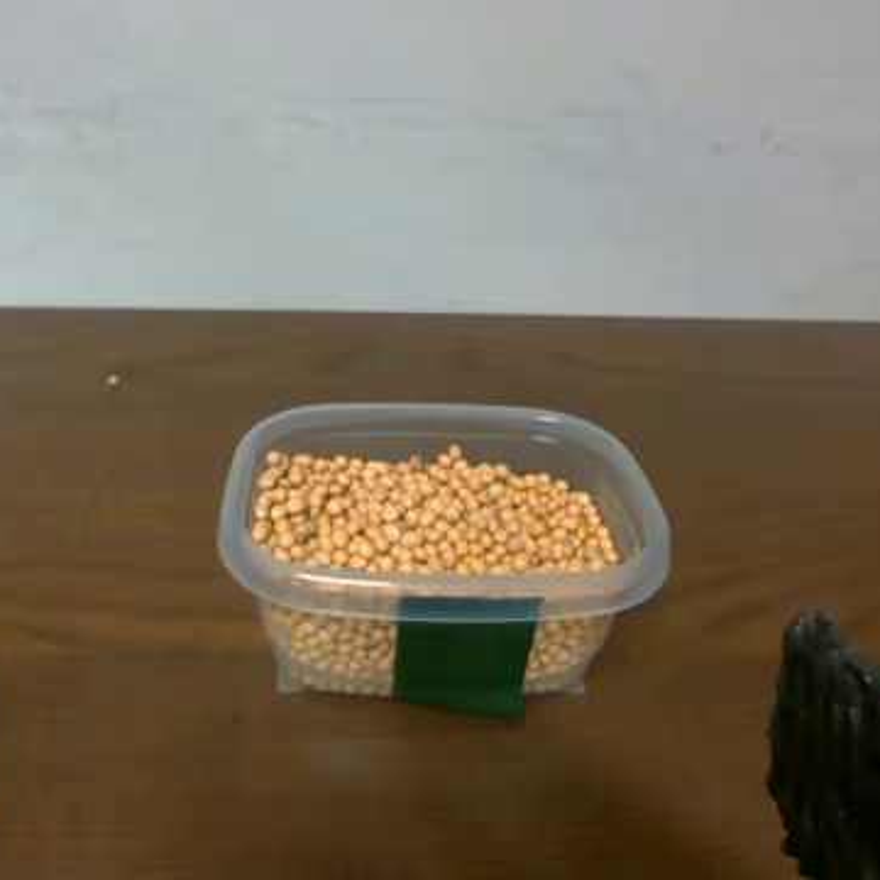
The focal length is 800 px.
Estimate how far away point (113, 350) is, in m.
0.548
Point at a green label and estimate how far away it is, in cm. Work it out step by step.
Location: (458, 658)
Endpoints: (397, 645), (525, 658)
Size in pixels = sqrt((525 - 397)^2 + (658 - 645)^2) = 129 px
True size ≈ 4.4 cm
Depth = focal length * true size / size in pixels = 800 * 4.4 / 129 = 27.3 cm
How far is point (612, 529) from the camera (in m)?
0.299
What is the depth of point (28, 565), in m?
0.359
